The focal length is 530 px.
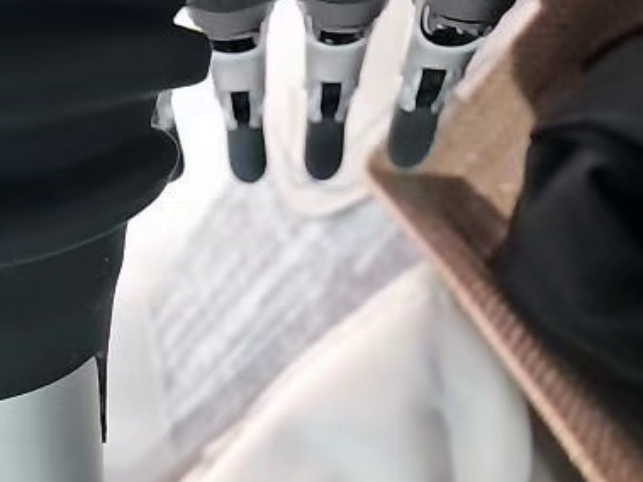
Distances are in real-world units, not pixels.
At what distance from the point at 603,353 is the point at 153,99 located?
1.155ft

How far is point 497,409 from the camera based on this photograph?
35.8cm

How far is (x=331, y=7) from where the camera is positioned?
12.0 cm

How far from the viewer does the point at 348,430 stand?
34.5 cm

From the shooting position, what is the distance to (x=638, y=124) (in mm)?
333

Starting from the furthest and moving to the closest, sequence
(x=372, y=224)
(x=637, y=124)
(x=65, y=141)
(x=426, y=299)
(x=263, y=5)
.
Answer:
1. (x=372, y=224)
2. (x=426, y=299)
3. (x=637, y=124)
4. (x=263, y=5)
5. (x=65, y=141)

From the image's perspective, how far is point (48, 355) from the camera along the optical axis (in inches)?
2.54

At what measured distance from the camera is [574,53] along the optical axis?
484mm

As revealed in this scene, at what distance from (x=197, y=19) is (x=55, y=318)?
71mm

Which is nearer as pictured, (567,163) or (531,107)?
(567,163)

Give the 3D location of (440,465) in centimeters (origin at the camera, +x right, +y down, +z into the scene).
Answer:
(7.5, 14.1, 33.1)

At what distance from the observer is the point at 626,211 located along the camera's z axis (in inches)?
12.95

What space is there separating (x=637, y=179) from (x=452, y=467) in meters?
0.197

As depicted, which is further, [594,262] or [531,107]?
[531,107]

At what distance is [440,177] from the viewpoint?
1.707 ft

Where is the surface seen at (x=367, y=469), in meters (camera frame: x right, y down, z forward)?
(0.030, 0.143, 0.325)

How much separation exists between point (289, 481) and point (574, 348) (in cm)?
20.4

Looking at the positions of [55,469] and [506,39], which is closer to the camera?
[55,469]

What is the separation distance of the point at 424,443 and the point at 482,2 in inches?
11.09

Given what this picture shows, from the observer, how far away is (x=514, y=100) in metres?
0.499

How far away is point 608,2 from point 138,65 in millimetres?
494

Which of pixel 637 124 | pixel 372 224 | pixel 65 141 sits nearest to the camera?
pixel 65 141

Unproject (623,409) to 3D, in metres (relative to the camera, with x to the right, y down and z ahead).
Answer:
(0.197, 0.112, 0.368)
